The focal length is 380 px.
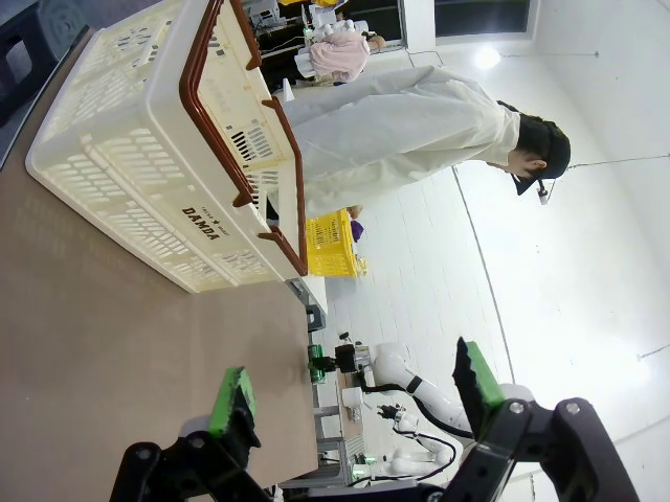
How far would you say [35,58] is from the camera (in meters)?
0.282

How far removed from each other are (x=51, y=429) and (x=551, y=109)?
563.9 cm

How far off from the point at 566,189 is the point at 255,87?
469.6cm

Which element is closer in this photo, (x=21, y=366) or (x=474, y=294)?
(x=21, y=366)

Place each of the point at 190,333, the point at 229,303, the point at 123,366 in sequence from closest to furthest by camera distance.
the point at 123,366 → the point at 190,333 → the point at 229,303

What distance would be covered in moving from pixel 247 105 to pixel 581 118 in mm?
5305

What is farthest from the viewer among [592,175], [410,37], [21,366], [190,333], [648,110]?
[410,37]

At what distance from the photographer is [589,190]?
398.5 centimetres

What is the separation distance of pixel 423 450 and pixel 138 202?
9.906 feet

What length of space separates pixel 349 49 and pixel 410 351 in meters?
3.034

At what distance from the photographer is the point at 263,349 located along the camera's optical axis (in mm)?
893

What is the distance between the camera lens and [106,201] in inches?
13.83

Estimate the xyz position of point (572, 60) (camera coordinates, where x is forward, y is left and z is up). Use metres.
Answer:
(4.031, -3.275, 2.722)

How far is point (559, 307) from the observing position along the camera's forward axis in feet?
12.144

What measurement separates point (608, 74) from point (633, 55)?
54.8 cm

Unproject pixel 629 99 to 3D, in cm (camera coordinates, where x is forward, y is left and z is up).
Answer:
(326.9, -351.2, 187.3)

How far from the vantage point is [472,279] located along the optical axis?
4066 mm

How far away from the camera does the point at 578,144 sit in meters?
4.100

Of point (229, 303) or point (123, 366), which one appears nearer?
point (123, 366)

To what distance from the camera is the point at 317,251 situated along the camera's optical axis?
1.548m

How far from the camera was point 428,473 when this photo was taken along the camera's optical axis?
2.437m

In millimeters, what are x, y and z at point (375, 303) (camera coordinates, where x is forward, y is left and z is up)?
(4245, -449, -532)

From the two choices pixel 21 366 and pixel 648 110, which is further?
pixel 648 110
